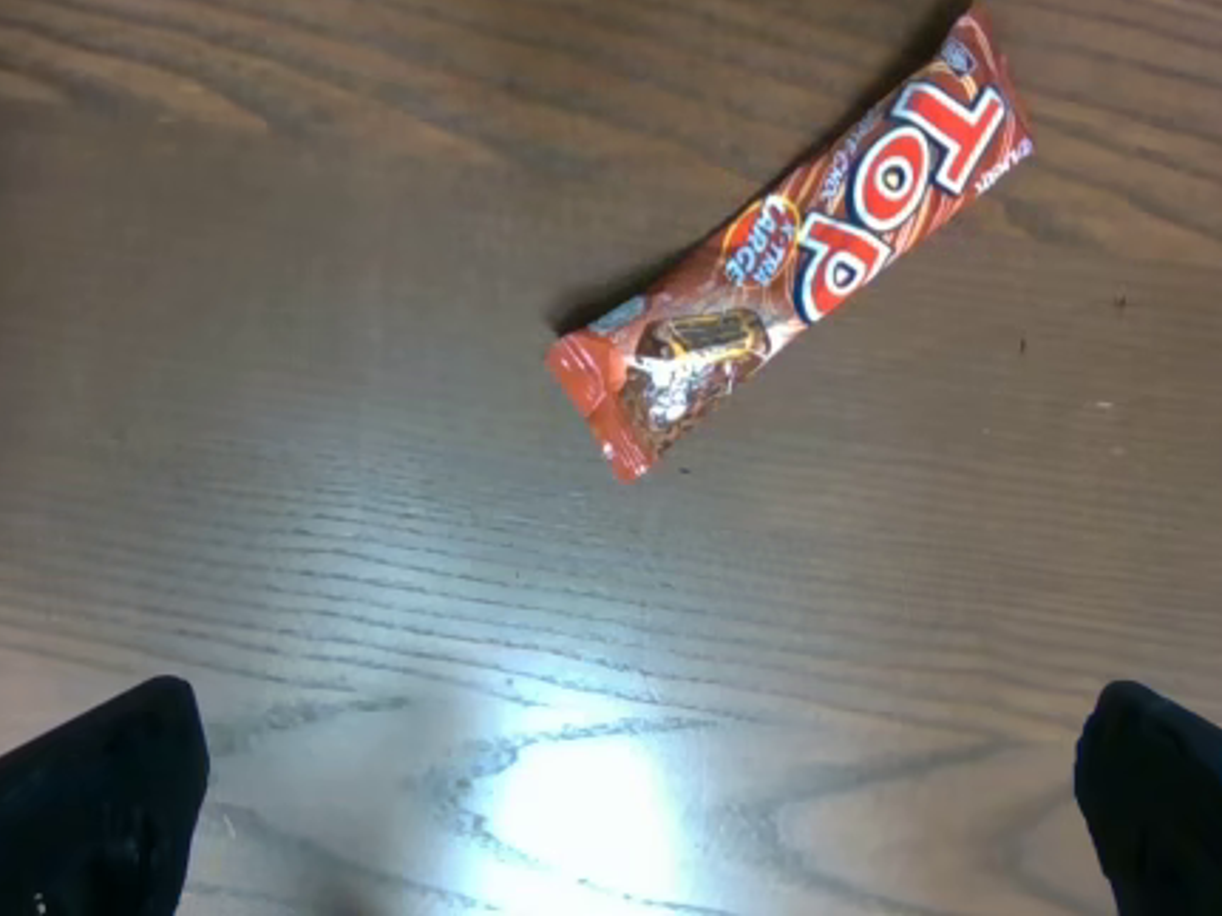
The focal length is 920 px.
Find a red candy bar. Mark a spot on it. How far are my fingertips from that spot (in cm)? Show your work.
Where the fingertips would meet: at (627, 733), depth ≈ 9.5 cm
Red candy bar: at (676, 347), depth ≈ 28.2 cm
Forward = object depth - fingertip depth = 28.2 - 9.5 = 18.7 cm
Right of the fingertips ≈ 1.3 cm
Down from the fingertips ≈ -5.2 cm
Distance = √(forward² + right² + down²) = √(18.7² + 1.3² + (-5.2)²) = 19.5 cm
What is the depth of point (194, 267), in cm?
28.8
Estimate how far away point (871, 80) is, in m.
0.30
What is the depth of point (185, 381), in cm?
29.3
